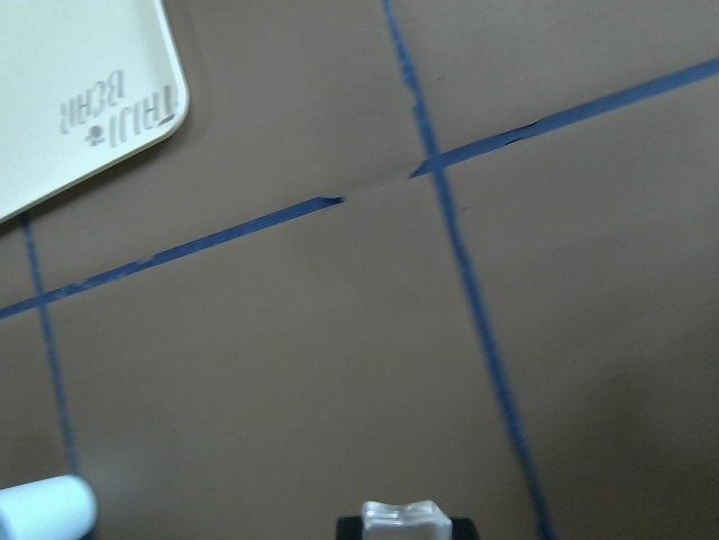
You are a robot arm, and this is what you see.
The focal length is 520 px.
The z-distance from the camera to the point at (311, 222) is 401mm.
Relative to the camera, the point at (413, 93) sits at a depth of 376mm.
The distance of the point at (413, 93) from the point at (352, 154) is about 62mm.
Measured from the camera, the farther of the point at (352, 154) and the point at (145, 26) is the point at (145, 26).
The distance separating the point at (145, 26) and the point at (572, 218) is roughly 394mm.
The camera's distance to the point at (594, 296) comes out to 332mm.
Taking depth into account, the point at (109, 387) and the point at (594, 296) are 406mm apart.
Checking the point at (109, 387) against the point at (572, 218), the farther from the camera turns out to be the point at (109, 387).
